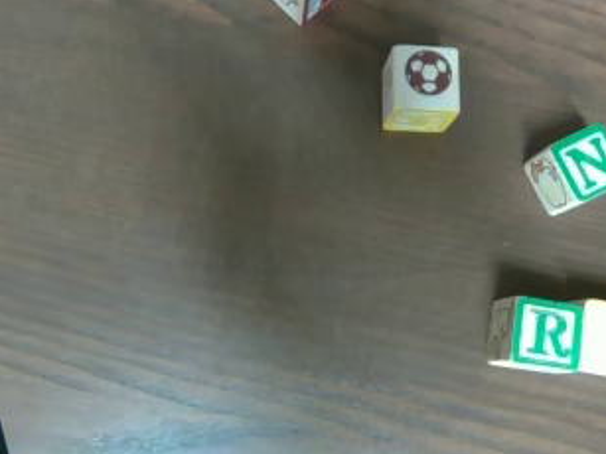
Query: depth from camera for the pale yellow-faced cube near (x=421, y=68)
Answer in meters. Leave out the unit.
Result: 0.283
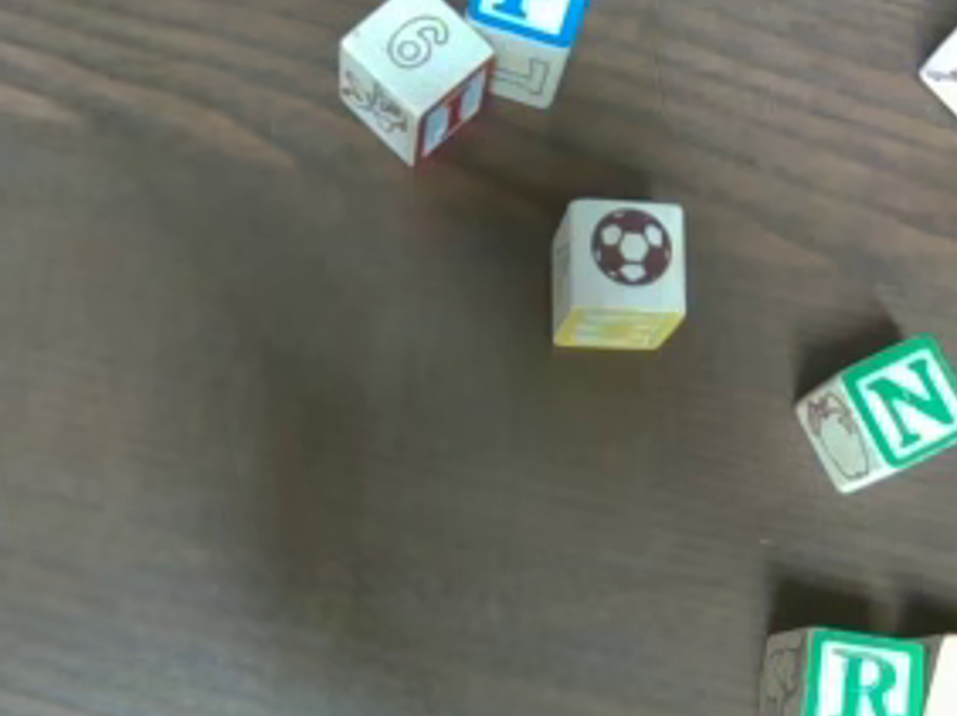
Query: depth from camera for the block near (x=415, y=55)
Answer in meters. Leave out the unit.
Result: 0.289
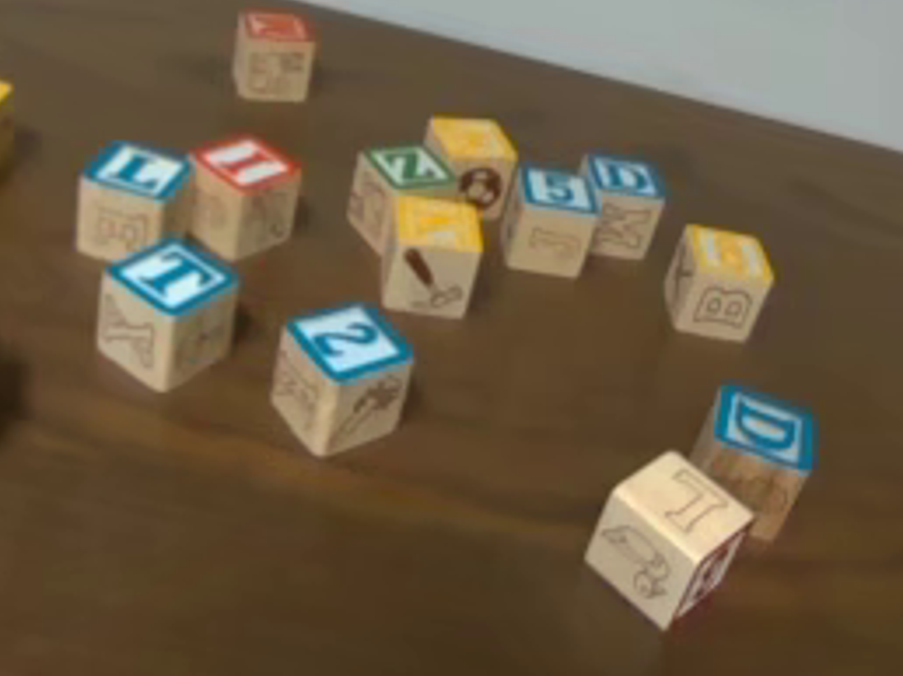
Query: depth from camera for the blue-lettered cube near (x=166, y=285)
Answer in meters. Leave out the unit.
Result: 0.338
